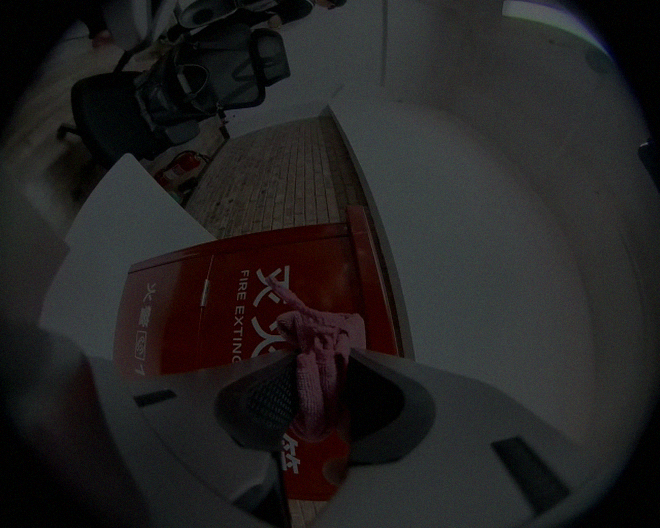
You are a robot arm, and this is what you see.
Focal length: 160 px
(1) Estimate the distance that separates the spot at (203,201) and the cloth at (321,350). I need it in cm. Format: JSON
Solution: {"estimate_cm": 141.6}
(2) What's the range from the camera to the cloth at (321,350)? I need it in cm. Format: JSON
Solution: {"estimate_cm": 8.9}
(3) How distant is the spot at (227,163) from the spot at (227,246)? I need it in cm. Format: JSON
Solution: {"estimate_cm": 161.5}
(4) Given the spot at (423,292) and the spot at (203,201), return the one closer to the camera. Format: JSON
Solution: {"estimate": "spot at (423,292)"}
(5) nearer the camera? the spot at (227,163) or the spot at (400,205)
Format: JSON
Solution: {"estimate": "spot at (400,205)"}
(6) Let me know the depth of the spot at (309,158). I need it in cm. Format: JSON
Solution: {"estimate_cm": 101.6}
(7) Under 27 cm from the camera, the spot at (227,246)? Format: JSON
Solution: {"estimate": true}
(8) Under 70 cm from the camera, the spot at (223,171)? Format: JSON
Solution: {"estimate": false}
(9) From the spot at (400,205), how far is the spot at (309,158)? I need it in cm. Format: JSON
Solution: {"estimate_cm": 84.1}
